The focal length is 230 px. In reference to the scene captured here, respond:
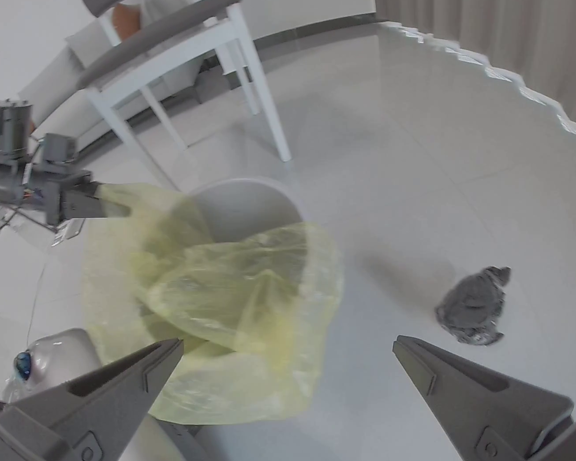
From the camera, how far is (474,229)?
1.310ft

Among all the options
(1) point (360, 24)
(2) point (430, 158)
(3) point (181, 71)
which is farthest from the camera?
(1) point (360, 24)

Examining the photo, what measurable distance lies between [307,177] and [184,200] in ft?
1.235

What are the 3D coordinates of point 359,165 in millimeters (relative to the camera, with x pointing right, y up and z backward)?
(187, 169, -574)

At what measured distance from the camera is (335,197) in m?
0.538

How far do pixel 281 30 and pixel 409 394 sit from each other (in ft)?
7.116

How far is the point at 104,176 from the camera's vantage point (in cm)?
101.8

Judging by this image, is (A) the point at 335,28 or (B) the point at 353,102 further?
(A) the point at 335,28

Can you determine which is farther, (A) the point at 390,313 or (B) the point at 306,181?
(B) the point at 306,181

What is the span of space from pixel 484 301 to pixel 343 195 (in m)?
0.377

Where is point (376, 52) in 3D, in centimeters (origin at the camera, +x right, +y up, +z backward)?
(49.7, 99.2, -102.8)

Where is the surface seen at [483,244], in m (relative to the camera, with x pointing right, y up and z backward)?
(0.397, -0.029, -0.377)

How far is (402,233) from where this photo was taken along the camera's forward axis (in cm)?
44.2

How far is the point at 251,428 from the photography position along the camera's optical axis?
31.1 centimetres

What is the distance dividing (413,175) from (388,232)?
0.593 ft

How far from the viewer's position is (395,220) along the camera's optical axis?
462 millimetres

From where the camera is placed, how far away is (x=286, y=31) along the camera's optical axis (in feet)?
4.767

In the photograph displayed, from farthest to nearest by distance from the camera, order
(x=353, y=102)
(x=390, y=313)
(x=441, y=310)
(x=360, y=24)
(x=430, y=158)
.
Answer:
(x=360, y=24) → (x=353, y=102) → (x=430, y=158) → (x=390, y=313) → (x=441, y=310)

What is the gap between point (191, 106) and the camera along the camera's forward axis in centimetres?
116.9

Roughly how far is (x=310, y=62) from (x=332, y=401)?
4.801 feet

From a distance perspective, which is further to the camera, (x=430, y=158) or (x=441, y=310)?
(x=430, y=158)

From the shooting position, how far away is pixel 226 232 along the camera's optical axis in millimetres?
339

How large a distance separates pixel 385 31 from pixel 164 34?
68.84 inches
